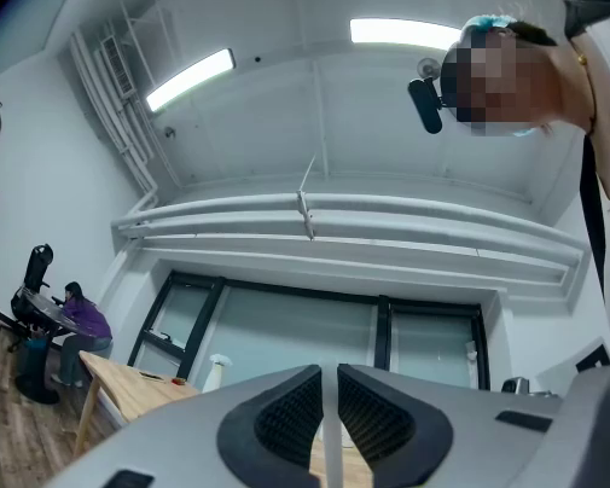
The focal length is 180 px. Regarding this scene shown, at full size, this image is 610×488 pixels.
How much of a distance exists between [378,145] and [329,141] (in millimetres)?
524

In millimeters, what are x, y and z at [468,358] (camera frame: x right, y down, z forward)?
(1269, 860, 917)

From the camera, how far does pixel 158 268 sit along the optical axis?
1.94 m

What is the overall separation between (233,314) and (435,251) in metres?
1.83

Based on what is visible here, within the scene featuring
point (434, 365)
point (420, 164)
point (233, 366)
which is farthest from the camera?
point (420, 164)

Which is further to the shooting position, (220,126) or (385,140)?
(220,126)

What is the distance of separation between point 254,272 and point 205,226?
2.006ft

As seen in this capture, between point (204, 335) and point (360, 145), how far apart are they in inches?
97.83

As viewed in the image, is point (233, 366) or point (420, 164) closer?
point (233, 366)

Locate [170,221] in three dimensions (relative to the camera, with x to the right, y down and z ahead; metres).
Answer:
(-1.443, -0.274, 1.776)

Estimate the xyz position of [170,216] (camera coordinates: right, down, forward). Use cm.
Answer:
(-128.9, -29.1, 158.6)

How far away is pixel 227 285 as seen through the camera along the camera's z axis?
1848 millimetres

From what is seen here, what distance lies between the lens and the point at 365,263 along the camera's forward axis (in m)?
1.34

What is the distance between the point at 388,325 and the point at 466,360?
0.74 m

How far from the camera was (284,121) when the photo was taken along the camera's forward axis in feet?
6.23

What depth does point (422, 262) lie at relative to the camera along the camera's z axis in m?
1.23

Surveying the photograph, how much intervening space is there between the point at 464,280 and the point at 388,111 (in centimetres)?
167.2

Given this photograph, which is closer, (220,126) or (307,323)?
(307,323)

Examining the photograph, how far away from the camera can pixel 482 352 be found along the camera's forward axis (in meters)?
0.86

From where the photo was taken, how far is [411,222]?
1092 millimetres

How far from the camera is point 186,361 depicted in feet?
4.26

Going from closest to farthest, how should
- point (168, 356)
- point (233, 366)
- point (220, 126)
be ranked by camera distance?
point (233, 366) → point (168, 356) → point (220, 126)

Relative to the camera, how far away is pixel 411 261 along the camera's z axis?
1263mm
